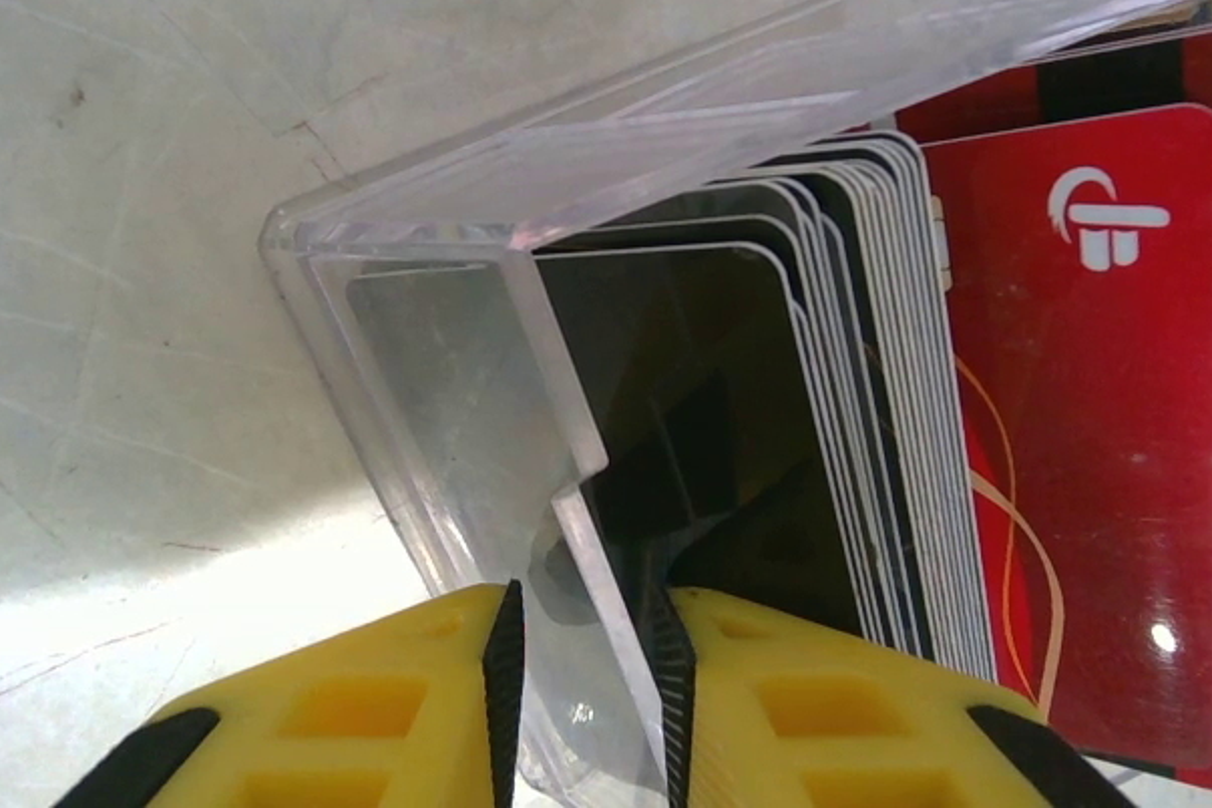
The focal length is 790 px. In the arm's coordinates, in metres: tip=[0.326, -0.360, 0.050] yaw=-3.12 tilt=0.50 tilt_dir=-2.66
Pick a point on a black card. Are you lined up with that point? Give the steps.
Black card: pixel (696, 386)
Where the gripper would land: (590, 626)
Gap right in the image: about 0.002 m
Gap up in the image: about 0.035 m
Image right, in the arm's axes = (cos(yaw), sin(yaw)) = (cos(-3.12), sin(-3.12)) = (-1.000, -0.022)
Image up, in the arm's axes = (-sin(yaw), cos(yaw)) = (0.022, -1.000)
Move = gap right * image right + gap up * image up = 0.002 * (-1.000, -0.022) + 0.035 * (0.022, -1.000) = (-0.001, -0.035) m
New position = tip + move = (0.326, -0.360) + (-0.001, -0.035) = (0.325, -0.395) m
Distance to move = sqrt((-0.001)^2 + (-0.035)^2) = 0.035 m
Lined up (within 0.02 m)? 0.035 >= 0.02, so no
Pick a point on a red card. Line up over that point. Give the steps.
Red card: pixel (1100, 447)
Where the gripper would land: (590, 626)
Gap right in the image: about 0.046 m
Gap up in the image: about 0.024 m
Image right, in the arm's axes = (cos(yaw), sin(yaw)) = (cos(-3.12), sin(-3.12)) = (-1.000, -0.022)
Image up, in the arm's axes = (-sin(yaw), cos(yaw)) = (0.022, -1.000)
Move = gap right * image right + gap up * image up = 0.046 * (-1.000, -0.022) + 0.024 * (0.022, -1.000) = (-0.045, -0.025) m
New position = tip + move = (0.326, -0.360) + (-0.045, -0.025) = (0.281, -0.385) m
Distance to move = sqrt((-0.045)^2 + (-0.025)^2) = 0.051 m
Already lined up (within 0.02 m)? 0.051 >= 0.02, so no
